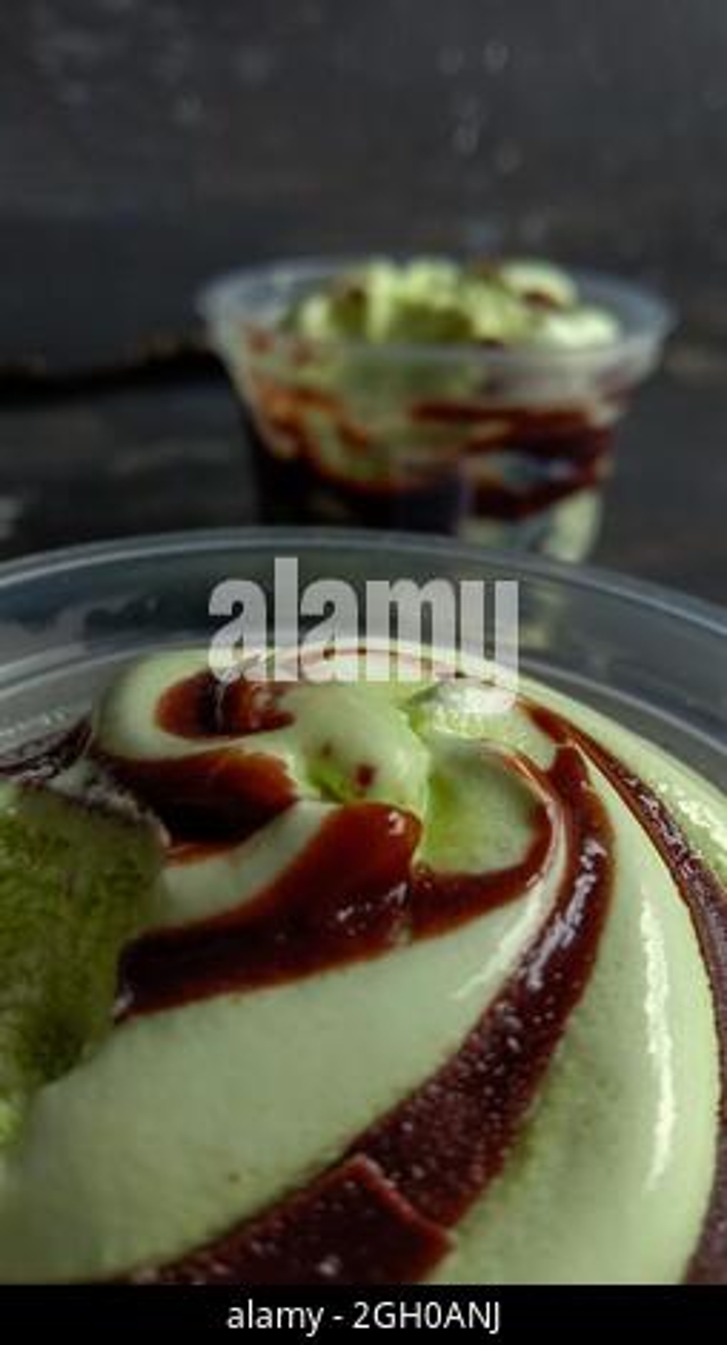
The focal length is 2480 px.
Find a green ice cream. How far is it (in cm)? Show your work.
Position in the image: (453, 307)
Edges: (296, 304), (616, 319)
Span in pixels = √((616 − 296)² + (319 − 304)²) = 320 px
Actual span ≈ 6.9 cm
Depth = focal length × actual span ÷ span in pixels = 2480 × 6.9 ÷ 320 = 53.5 cm
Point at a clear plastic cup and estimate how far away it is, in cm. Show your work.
Position in the image: (430, 416)
Edges: (236, 387), (608, 439)
Span in pixels = √((608 − 236)² + (439 − 387)²) = 376 px
Actual span ≈ 7.7 cm
Depth = focal length × actual span ÷ span in pixels = 2480 × 7.7 ÷ 376 = 50.8 cm
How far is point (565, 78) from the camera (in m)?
0.674
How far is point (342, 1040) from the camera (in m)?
0.301
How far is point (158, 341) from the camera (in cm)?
66.2
